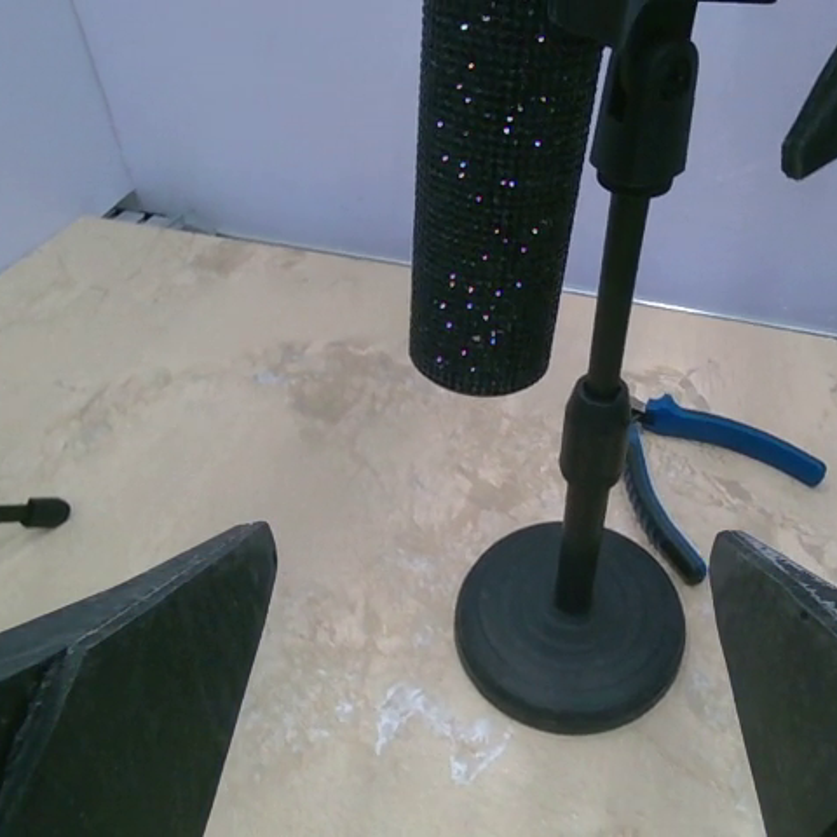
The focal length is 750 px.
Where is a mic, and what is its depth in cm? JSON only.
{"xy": [510, 70], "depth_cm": 15.1}
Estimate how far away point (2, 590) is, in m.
0.367
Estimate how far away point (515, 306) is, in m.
0.184
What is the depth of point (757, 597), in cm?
11.8
